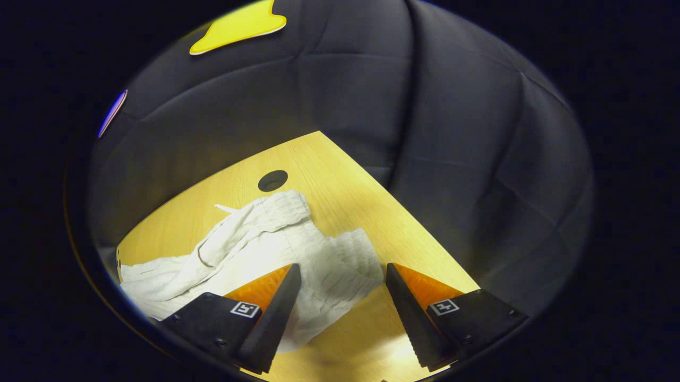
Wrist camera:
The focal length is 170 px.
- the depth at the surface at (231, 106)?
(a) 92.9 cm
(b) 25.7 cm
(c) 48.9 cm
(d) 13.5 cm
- (b) 25.7 cm
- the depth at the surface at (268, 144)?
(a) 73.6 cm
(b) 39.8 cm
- (b) 39.8 cm
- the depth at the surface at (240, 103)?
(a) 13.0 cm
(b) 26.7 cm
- (b) 26.7 cm
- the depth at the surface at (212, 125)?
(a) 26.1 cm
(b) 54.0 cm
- (a) 26.1 cm
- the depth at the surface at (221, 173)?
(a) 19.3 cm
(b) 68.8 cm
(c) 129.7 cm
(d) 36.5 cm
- (d) 36.5 cm
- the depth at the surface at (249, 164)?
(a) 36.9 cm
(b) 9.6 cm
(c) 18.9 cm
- (a) 36.9 cm
